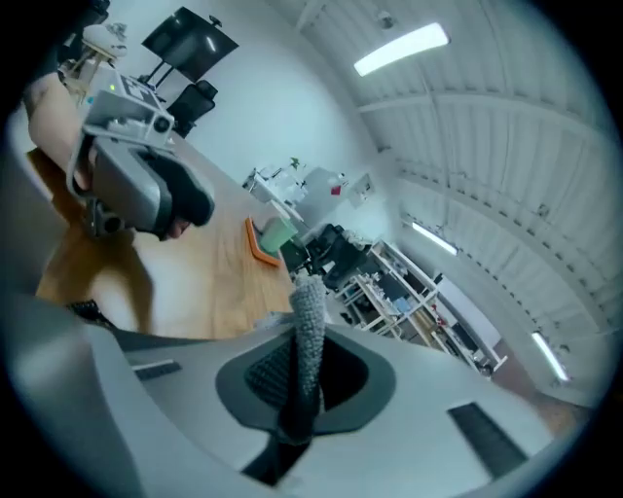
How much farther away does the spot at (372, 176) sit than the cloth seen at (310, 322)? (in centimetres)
about 265 centimetres

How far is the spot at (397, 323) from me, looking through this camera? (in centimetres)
about 258 centimetres

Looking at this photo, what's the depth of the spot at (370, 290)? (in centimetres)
about 268 centimetres

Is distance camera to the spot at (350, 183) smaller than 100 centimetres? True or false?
false

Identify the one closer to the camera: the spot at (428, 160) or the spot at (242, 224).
the spot at (242, 224)

